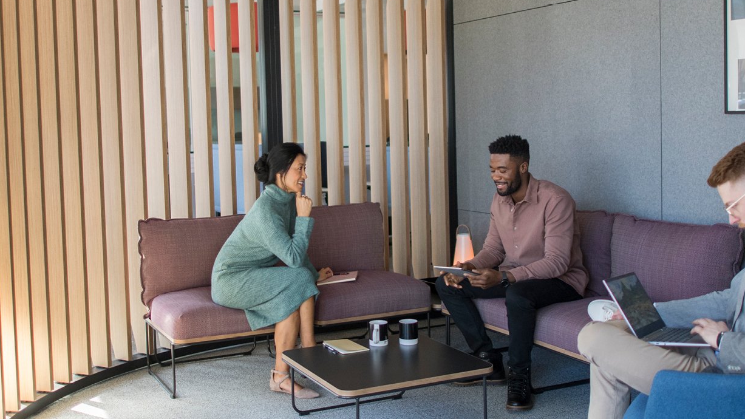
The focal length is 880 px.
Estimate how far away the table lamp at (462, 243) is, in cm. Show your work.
Opposite edges: (465, 224), (461, 266)
True span ≈ 24.0 cm
Span in the image = sqrt((465 - 461)^2 + (266 - 224)^2) = 42 px
Depth = focal length * true span / span in the image = 880 * 24.0 / 42 = 502.9 cm
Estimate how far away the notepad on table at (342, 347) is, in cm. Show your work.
Opposite edges: (324, 346), (366, 346)
True span ≈ 20.8 cm
Span in the image = 366 - 324 = 42 px
Depth = focal length * true span / span in the image = 880 * 20.8 / 42 = 435.8 cm
